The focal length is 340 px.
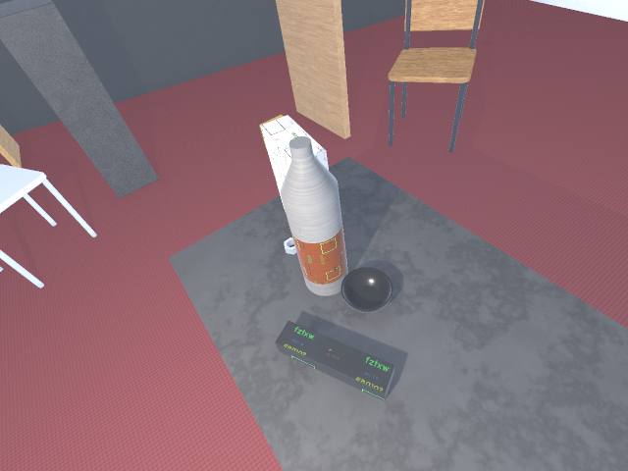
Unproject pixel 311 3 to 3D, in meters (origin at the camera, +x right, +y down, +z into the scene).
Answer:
(-0.014, -1.319, 1.919)

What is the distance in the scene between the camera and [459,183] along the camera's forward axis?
6.252 feet

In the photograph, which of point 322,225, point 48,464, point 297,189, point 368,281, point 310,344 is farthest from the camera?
point 48,464

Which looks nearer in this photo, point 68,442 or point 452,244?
point 452,244

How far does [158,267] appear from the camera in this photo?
1801 millimetres

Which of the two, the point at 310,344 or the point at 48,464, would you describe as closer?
the point at 310,344

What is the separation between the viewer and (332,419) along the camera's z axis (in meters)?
0.503

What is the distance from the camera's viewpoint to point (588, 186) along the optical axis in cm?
174.6

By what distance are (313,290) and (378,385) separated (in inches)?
8.52

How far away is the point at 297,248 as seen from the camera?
0.575m

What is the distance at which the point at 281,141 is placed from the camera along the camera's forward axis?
608 mm

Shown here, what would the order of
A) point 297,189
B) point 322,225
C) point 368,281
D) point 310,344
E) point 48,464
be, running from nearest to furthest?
1. point 297,189
2. point 322,225
3. point 310,344
4. point 368,281
5. point 48,464

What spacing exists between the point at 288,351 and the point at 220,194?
1.747m

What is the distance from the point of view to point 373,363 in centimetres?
51.3

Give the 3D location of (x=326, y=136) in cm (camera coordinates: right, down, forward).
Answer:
(8.8, -71.1, 243.4)

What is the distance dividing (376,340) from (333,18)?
73.05 inches

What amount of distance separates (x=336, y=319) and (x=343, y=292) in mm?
50

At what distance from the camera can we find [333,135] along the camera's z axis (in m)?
2.429

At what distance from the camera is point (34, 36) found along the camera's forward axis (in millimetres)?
1627

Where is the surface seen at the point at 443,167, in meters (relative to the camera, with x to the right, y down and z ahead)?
(0.771, -0.408, 2.019)

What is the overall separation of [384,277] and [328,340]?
16.2 cm

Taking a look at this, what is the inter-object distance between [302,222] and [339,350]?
8.35 inches
